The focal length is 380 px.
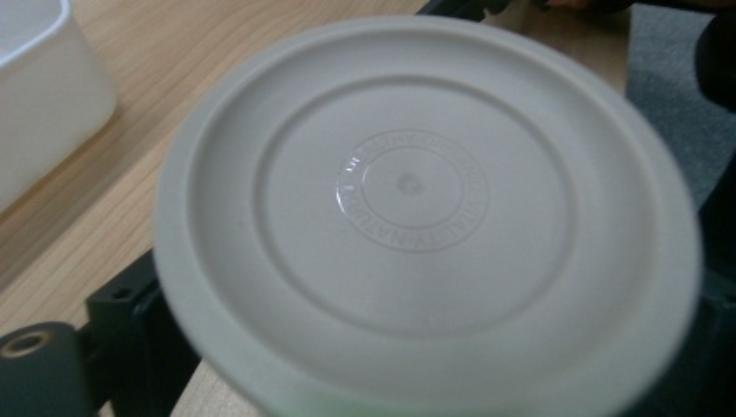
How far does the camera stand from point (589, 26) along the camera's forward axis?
227 millimetres

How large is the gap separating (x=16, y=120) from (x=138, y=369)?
0.431ft

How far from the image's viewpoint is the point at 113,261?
14.5 centimetres

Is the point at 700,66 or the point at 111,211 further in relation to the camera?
the point at 700,66

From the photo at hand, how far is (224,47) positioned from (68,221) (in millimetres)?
127

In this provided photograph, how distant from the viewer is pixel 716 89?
0.206 meters

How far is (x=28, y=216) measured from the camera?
0.157 meters

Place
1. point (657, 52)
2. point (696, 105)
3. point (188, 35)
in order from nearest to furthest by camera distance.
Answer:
1. point (188, 35)
2. point (696, 105)
3. point (657, 52)

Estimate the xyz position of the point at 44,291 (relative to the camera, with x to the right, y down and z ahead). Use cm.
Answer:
(-12.0, 3.0, 13.9)

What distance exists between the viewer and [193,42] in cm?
22.4

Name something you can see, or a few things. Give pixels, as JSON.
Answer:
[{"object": "lid", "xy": [426, 216]}]

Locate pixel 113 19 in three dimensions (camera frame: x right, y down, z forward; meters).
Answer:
(-0.163, -0.121, 0.239)

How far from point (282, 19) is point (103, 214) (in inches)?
6.17

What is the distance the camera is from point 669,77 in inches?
44.14

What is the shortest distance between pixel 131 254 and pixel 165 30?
0.518 ft

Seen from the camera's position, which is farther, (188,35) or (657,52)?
(657,52)

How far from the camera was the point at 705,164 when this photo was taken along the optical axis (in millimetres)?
942

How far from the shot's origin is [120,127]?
0.185 meters
